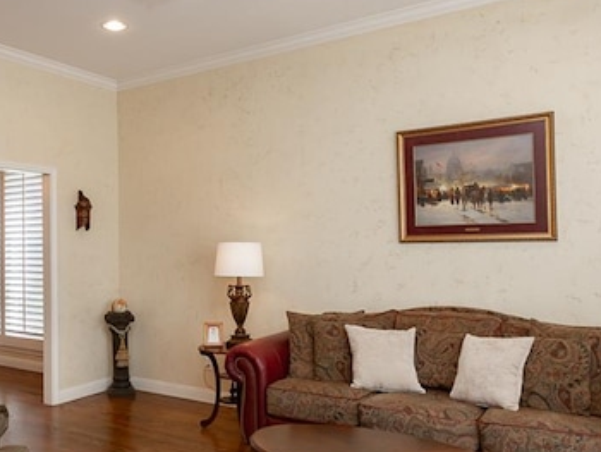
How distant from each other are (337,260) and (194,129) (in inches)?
73.1

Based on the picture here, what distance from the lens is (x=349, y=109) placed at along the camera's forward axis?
4.64m

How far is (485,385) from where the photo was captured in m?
3.40

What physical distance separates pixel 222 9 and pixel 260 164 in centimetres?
134

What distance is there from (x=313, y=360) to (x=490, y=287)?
1290 mm

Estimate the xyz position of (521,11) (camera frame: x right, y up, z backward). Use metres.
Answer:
(1.41, 1.40, -4.13)

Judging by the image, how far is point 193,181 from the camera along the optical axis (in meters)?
5.31

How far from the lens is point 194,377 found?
5.22 metres

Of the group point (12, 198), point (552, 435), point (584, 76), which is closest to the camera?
point (552, 435)

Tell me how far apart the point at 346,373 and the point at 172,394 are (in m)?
2.13

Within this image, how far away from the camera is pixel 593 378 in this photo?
338 centimetres

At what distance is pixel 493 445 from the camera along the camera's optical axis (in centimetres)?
309

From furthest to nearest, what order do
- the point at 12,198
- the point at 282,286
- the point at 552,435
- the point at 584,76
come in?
the point at 12,198, the point at 282,286, the point at 584,76, the point at 552,435

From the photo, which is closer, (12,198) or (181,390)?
(181,390)

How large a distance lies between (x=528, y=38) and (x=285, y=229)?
2.15m

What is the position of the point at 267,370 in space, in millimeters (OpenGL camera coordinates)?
(-235, -969, -3820)

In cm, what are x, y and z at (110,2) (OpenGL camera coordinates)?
(-130, 152, -385)

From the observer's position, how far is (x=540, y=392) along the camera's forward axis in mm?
3390

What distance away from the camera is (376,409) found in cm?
337

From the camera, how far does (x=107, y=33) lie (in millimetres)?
4416

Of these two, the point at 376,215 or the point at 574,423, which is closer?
the point at 574,423

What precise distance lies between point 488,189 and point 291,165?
1.53m

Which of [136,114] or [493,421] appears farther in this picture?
[136,114]
